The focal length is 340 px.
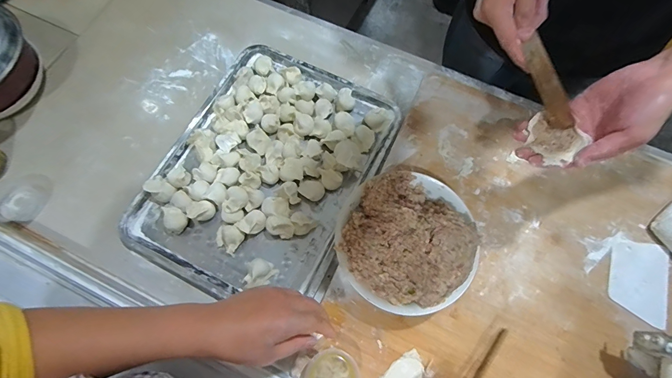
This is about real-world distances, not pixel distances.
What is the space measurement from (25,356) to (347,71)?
0.60 meters

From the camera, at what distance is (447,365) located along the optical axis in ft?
1.58

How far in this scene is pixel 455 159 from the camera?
0.58 meters

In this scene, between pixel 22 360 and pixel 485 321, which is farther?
pixel 485 321

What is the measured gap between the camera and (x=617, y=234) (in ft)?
1.79

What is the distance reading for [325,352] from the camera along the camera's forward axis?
45.6 centimetres

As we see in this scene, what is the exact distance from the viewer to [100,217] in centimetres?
56.0

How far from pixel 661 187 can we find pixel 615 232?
0.407 ft

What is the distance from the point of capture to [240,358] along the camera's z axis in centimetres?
32.4

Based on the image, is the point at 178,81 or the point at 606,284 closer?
the point at 606,284

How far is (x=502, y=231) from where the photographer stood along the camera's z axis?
54.6 cm

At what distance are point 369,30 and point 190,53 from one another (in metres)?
1.19

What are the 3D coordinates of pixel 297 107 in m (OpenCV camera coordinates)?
(-0.069, -0.149, 0.623)

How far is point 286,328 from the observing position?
1.115 feet

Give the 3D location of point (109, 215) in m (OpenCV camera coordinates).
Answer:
(-0.373, 0.044, 0.564)

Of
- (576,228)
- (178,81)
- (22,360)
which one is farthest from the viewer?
(178,81)

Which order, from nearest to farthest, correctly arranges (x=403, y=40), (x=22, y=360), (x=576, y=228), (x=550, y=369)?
(x=22, y=360)
(x=550, y=369)
(x=576, y=228)
(x=403, y=40)

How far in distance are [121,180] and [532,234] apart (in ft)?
2.24

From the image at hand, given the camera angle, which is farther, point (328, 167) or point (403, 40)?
point (403, 40)

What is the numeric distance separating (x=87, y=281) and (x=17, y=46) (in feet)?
1.23

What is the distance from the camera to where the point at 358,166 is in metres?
0.59

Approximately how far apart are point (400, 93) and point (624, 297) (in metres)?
0.48

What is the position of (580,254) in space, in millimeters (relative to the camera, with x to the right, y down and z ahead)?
(382, 102, 535)
